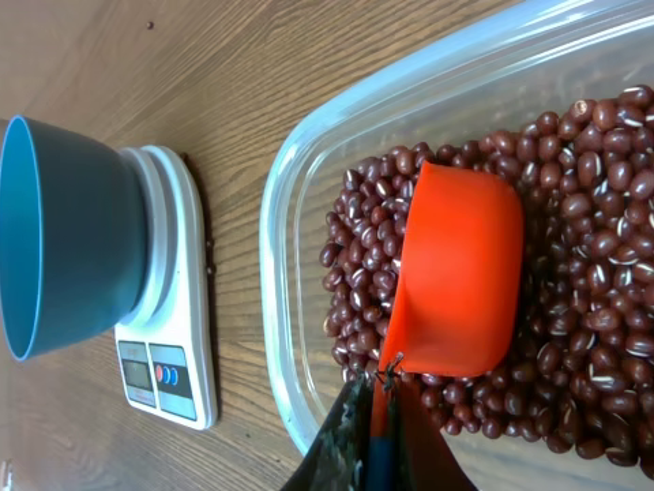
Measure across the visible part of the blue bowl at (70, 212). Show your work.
True size ≈ 13.8 cm
Opposite edges: (71, 132), (71, 343)
Size in pixels = 343 − 132 = 211 px
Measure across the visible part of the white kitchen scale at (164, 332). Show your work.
True size ≈ 21.4 cm
Opposite edges: (150, 146), (169, 419)
Size in pixels = √((169 − 150)² + (419 − 146)²) = 274 px
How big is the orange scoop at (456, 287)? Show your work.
True size ≈ 5.4 cm
Opposite edges: (440, 374), (479, 173)
Size in pixels = √((479 − 440)² + (374 − 173)²) = 205 px
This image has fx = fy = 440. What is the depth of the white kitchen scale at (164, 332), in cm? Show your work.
Depth = focal length × true size ÷ size in pixels = 440 × 21.4 ÷ 274 = 34.4 cm
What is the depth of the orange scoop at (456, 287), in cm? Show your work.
Depth = focal length × true size ÷ size in pixels = 440 × 5.4 ÷ 205 = 11.6 cm
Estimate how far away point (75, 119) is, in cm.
59.1
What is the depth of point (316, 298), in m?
0.157
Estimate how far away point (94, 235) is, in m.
0.272
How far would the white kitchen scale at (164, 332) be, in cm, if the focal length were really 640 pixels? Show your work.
Depth = focal length × true size ÷ size in pixels = 640 × 21.4 ÷ 274 = 50.0 cm
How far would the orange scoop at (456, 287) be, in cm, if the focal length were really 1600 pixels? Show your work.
Depth = focal length × true size ÷ size in pixels = 1600 × 5.4 ÷ 205 = 42.1 cm
